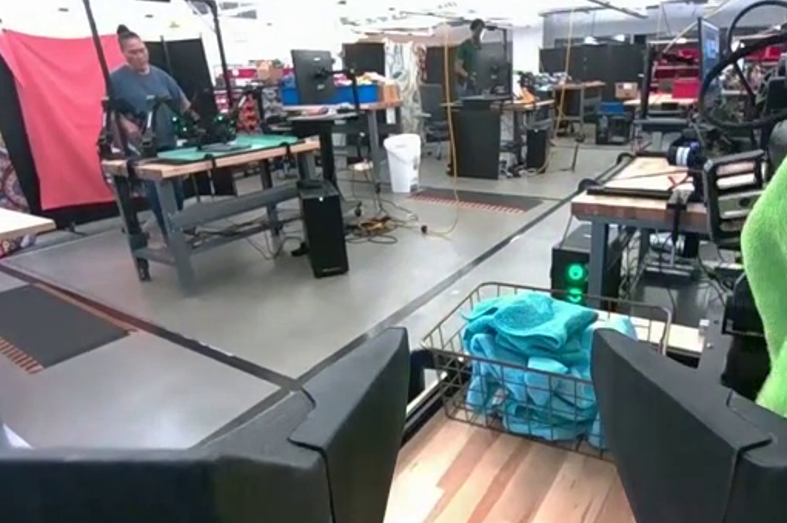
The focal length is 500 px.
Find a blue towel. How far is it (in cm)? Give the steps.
Position in the image: (527, 331)
Opposite edges: (521, 433), (557, 301)
Apparent size = sqrt((557 - 521)^2 + (433 - 301)^2) = 137 px
Real size ≈ 17.4 cm
Distance = focal length * real size / apparent size = 500 * 17.4 / 137 = 63.5 cm
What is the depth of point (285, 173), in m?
4.120
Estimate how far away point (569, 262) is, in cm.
235.9
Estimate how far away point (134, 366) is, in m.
2.524
